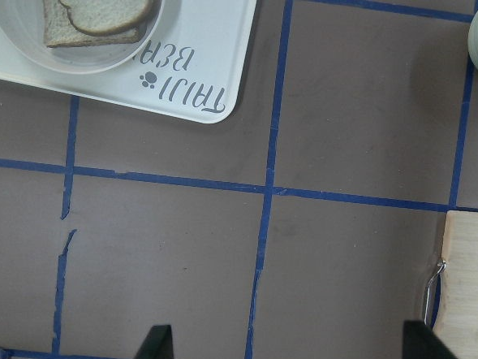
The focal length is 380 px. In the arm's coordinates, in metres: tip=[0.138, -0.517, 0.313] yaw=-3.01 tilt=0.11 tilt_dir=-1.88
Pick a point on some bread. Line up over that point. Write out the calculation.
Bread: at (97, 18)
Going straight down, the gripper lands at: (256, 238)
Gap right in the image: about -0.169 m
Gap up in the image: about 0.251 m
Image right, in the arm's axes = (cos(yaw), sin(yaw)) = (cos(-3.01), sin(-3.01)) = (-0.991, -0.131)
Image up, in the arm's axes = (-sin(yaw), cos(yaw)) = (0.131, -0.991)
Move = gap right * image right + gap up * image up = -0.169 * (-0.991, -0.131) + 0.251 * (0.131, -0.991) = (0.200, -0.227) m
Target = tip + move = (0.138, -0.517) + (0.200, -0.227) = (0.338, -0.744) m
Distance to move = sqrt(0.200^2 + (-0.227)^2) = 0.303 m
Lined up before the move (within 0.02 m)? 0.303 >= 0.02, so no
